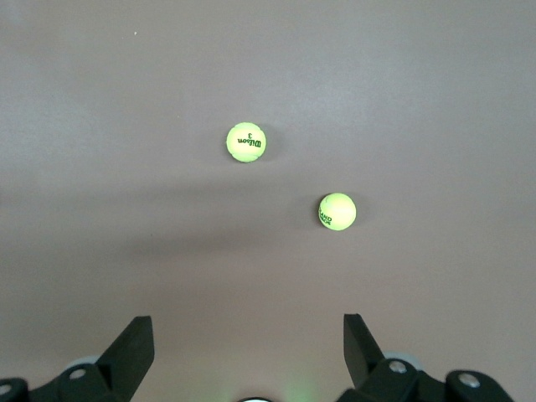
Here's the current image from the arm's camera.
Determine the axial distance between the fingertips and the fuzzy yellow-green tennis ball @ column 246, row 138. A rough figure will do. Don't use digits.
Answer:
thirty-nine centimetres
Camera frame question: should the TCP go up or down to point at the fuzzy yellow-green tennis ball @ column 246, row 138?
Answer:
up
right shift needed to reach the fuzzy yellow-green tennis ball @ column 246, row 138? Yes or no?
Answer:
no
